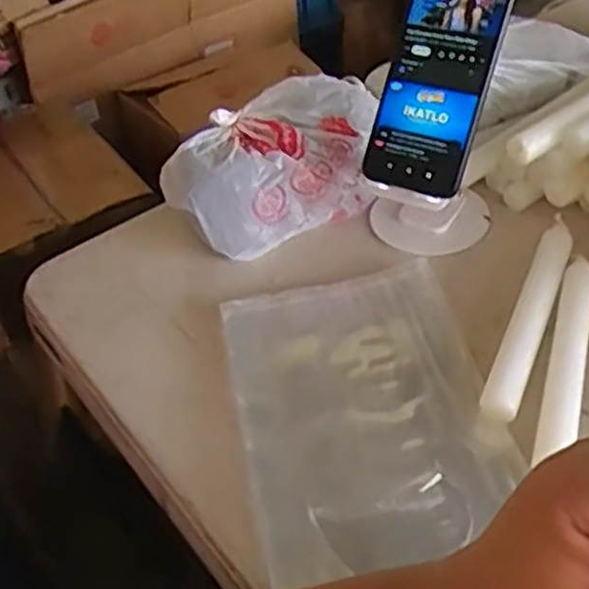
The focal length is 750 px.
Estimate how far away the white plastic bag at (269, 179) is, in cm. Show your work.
Opposite edges: (162, 196), (378, 101)
Actual size: about 19.0 cm
Size in the image = sqrt((378 - 162)^2 + (196 - 101)^2) = 236 px
Distance = focal length * actual size / size in the image = 750 * 19.0 / 236 = 60.4 cm
